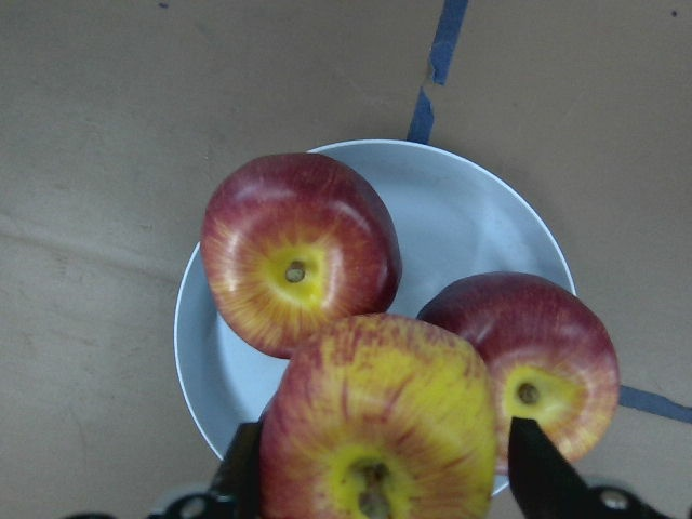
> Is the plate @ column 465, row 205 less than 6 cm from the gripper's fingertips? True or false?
False
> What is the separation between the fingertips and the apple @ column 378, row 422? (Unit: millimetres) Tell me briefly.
From the fingertips, the distance to the apple @ column 378, row 422 comes to 45 mm.
